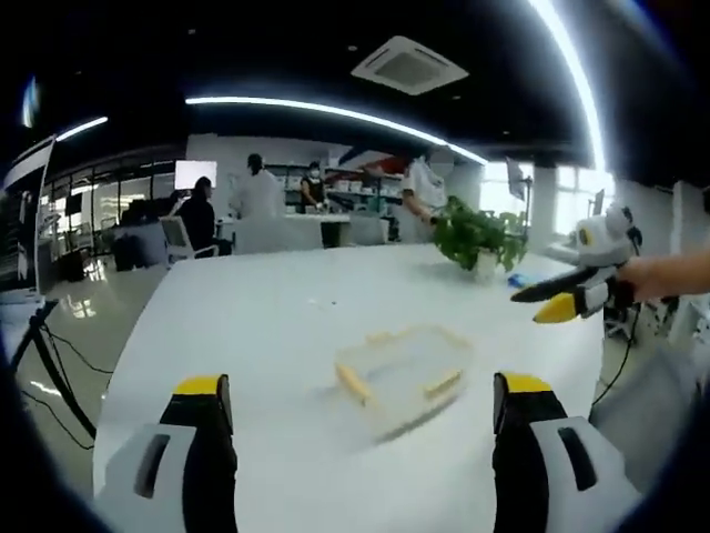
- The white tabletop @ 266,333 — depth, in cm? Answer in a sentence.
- The camera is separated from the white tabletop @ 266,333 by 41 centimetres.
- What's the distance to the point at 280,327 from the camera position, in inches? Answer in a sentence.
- The depth of the point at 280,327 is 17 inches.
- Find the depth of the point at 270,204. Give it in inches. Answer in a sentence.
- The depth of the point at 270,204 is 88 inches.
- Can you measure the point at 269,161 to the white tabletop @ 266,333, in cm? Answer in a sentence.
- The white tabletop @ 266,333 lies at a distance from the point at 269,161 of about 508 centimetres.
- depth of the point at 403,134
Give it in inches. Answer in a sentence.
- From where the picture was taken, the point at 403,134 is about 197 inches away.
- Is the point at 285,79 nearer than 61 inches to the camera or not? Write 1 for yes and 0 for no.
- 0
